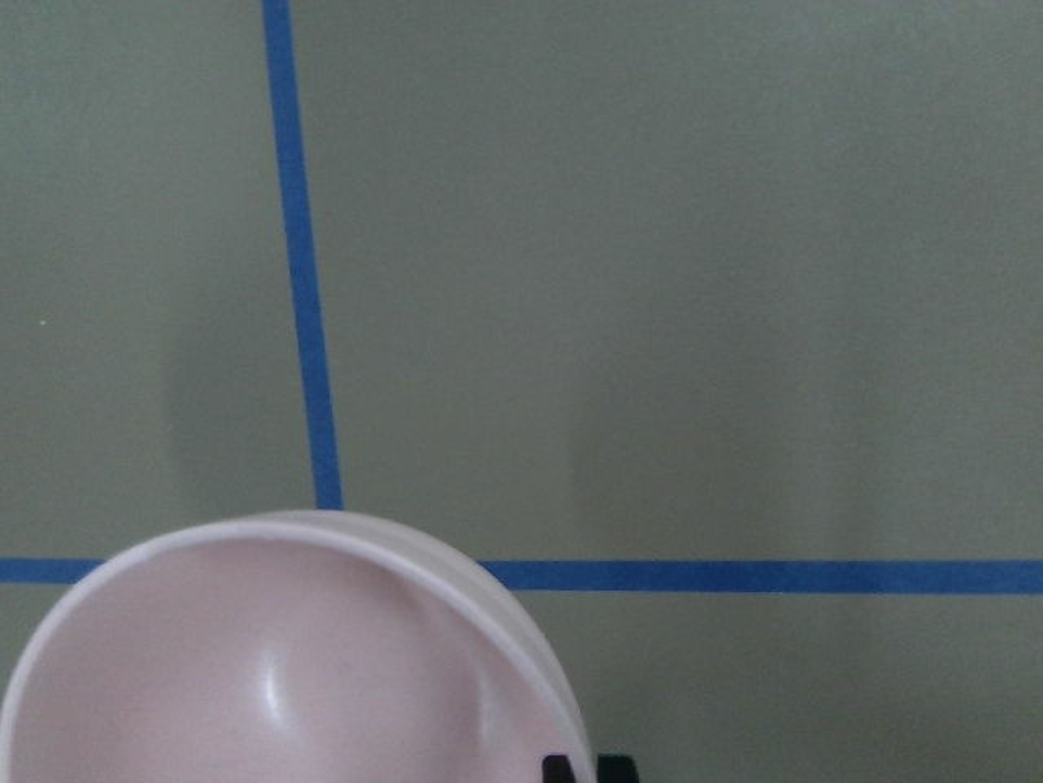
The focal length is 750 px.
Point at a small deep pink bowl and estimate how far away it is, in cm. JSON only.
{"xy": [295, 645], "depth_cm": 20.0}
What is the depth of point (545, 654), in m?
0.17
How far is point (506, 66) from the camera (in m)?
0.24
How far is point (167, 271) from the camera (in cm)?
27.4
